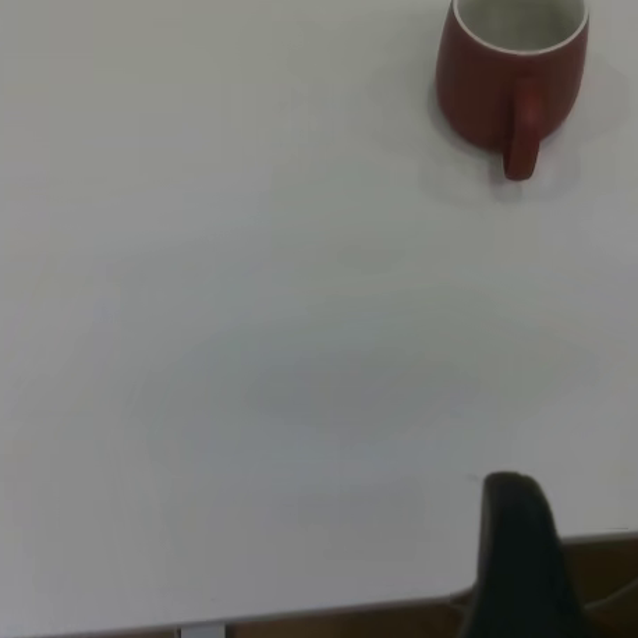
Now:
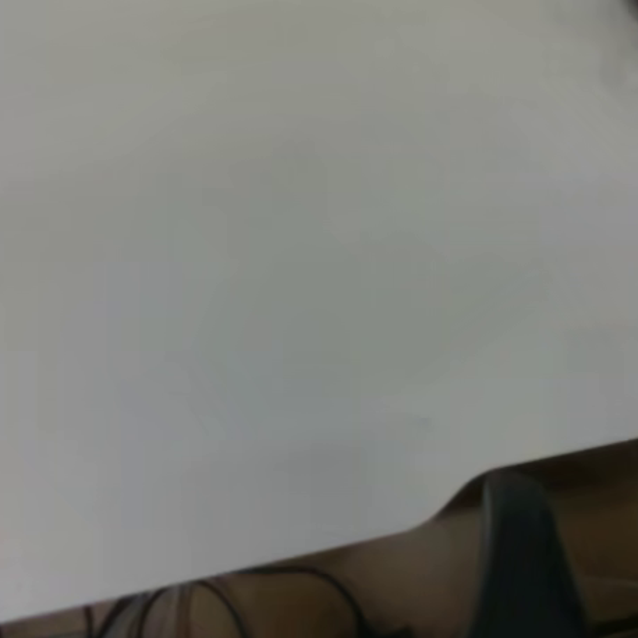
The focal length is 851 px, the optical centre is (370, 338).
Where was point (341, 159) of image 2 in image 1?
[417, 213]
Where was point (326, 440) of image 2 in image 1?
[367, 485]
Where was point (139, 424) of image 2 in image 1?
[173, 442]
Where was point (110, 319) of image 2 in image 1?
[163, 336]
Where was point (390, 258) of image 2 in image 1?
[455, 310]
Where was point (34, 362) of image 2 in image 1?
[78, 368]
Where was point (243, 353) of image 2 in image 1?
[291, 384]
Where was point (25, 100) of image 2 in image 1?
[122, 131]
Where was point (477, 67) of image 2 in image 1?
[559, 146]
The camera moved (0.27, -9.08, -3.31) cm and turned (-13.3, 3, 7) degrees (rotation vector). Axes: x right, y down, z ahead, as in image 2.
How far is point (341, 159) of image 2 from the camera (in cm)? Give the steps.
Match in image 1: (417, 213)
Lens distortion: small
Without the rotation = (417, 213) rotated by (13.3, -3, -7) degrees = (345, -2)
Parallax in y = -2 − 159 = -161 px
Pixels from centre = -2 − 338 = -340 px
Depth = (focal length × move down − pixels from centre × move ahead) ÷ parallax = (851 × (-9.08) − (-340) × (-3.31)) ÷ (-161) = (-7727.08 − 1125.4) ÷ (-161) = -8852.48 ÷ (-161) = 55.0 cm
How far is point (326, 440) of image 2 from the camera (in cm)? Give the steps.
Match in image 1: (367, 485)
Lens distortion: small
Without the rotation = (367, 485) rotated by (13.3, -3, -7) degrees = (328, 288)
Parallax in y = 288 − 440 = -152 px
Pixels from centre = 288 − 338 = -50 px
Depth = (focal length × move down − pixels from centre × move ahead) ÷ parallax = (851 × (-9.08) − (-50) × (-3.31)) ÷ (-152) = (-7727.08 − 165.5) ÷ (-152) = -7892.58 ÷ (-152) = 51.9 cm
